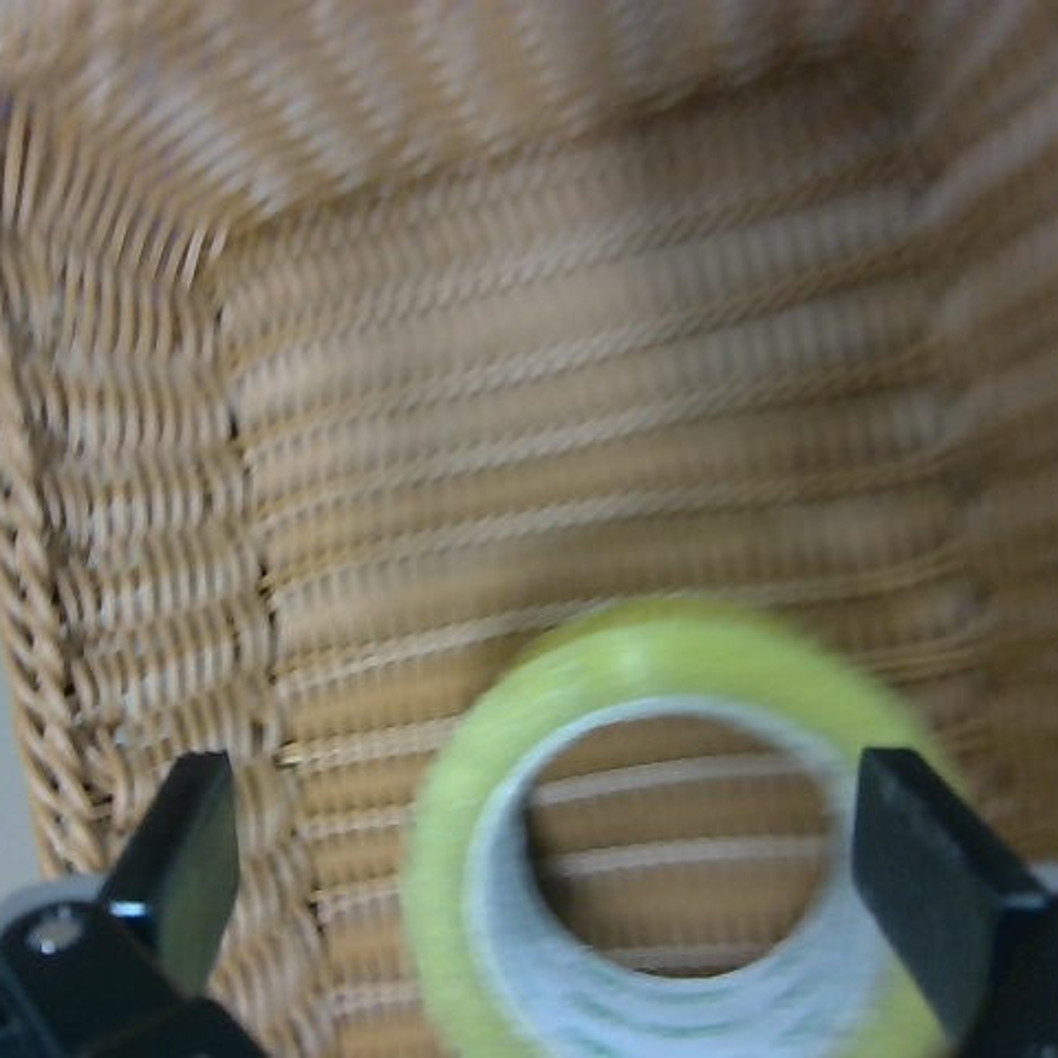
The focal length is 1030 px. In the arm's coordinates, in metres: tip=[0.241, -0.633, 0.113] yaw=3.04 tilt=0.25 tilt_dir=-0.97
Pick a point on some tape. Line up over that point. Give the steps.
Tape: pixel (512, 986)
Where the gripper would land: (573, 711)
Gap right in the image ≈ -0.014 m
Gap up in the image ≈ -0.061 m
Image right, in the arm's axes = (cos(yaw), sin(yaw)) = (cos(3.04), sin(3.04)) = (-0.995, 0.101)
Image up, in the arm's axes = (-sin(yaw), cos(yaw)) = (-0.101, -0.995)
Move = gap right × image right + gap up × image up = -0.014 × (-0.995, 0.101) + (-0.061) × (-0.101, -0.995) = (0.020, 0.059) m
New position = tip + move = (0.241, -0.633) + (0.020, 0.059) = (0.261, -0.574) m
Distance to move = √(0.020² + 0.059²) = 0.062 m
Lined up already (within 0.02 m)? 0.062 ≥ 0.02, so no
